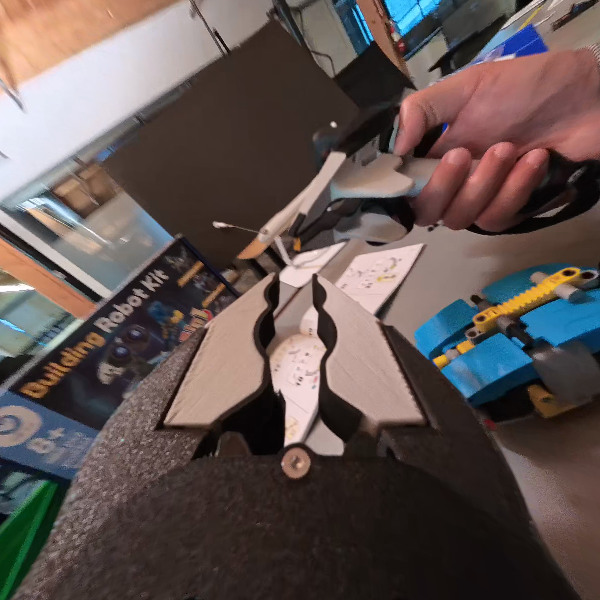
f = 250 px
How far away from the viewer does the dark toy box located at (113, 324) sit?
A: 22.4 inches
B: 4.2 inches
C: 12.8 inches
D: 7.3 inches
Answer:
C: 12.8 inches
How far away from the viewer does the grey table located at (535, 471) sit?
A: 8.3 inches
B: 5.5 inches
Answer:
B: 5.5 inches
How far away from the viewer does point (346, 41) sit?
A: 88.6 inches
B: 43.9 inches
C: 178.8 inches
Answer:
C: 178.8 inches
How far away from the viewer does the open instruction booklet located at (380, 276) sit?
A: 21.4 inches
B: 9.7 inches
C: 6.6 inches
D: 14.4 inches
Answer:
D: 14.4 inches
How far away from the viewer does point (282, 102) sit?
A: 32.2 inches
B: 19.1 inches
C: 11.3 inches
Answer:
B: 19.1 inches
